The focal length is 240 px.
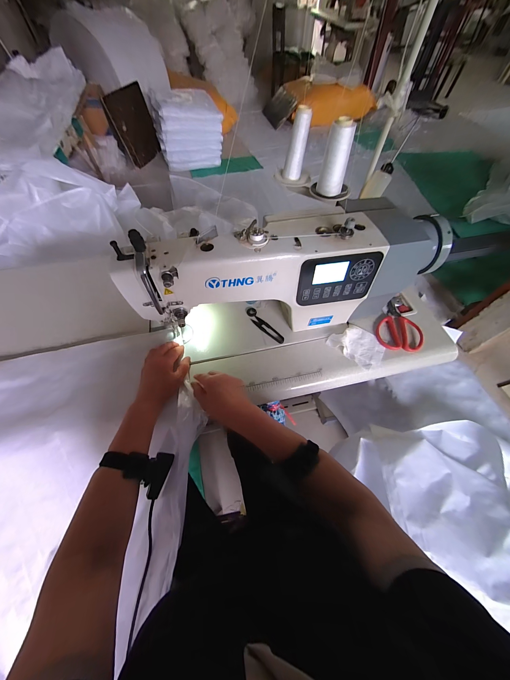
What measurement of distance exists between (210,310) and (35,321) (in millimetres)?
522

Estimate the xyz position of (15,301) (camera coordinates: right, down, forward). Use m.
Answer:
(-0.657, -0.107, 0.646)

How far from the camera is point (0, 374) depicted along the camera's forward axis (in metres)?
0.494

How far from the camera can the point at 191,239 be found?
0.390m

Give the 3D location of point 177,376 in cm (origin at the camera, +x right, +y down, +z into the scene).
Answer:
(-15.6, 7.4, 47.5)

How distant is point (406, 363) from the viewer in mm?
547

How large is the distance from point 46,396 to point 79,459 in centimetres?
14.4

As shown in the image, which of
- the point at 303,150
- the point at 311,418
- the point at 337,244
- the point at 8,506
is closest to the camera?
the point at 337,244

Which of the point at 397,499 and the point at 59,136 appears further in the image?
the point at 59,136

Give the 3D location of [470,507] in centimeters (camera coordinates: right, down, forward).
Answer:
(49.7, 38.7, 54.2)

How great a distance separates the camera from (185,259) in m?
0.364

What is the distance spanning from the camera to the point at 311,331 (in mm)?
579

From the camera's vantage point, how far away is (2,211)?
1071 millimetres

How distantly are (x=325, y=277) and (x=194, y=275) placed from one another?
232 millimetres

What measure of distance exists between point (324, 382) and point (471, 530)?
18.13 inches

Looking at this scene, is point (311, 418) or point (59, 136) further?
point (59, 136)

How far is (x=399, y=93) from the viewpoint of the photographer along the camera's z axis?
1.674ft

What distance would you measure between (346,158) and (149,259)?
0.629m

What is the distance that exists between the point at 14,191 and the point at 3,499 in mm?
1279

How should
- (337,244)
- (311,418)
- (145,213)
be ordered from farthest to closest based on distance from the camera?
1. (145,213)
2. (311,418)
3. (337,244)

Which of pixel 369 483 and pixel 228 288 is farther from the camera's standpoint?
pixel 369 483

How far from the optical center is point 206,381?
0.425 meters

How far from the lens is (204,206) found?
1920 millimetres
